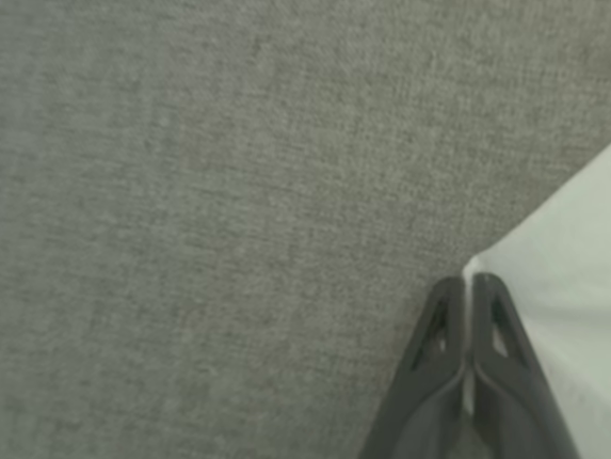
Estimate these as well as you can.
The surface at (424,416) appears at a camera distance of 6.7 cm.
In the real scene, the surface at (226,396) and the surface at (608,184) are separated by 7.8 cm, point to point.
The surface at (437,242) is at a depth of 9.0 cm.
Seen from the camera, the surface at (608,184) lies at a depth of 8.1 cm.
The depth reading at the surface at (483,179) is 8.9 cm.
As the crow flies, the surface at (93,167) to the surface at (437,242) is 7.0 cm.
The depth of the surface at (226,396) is 9.9 cm.
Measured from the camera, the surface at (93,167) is 11.7 cm away.
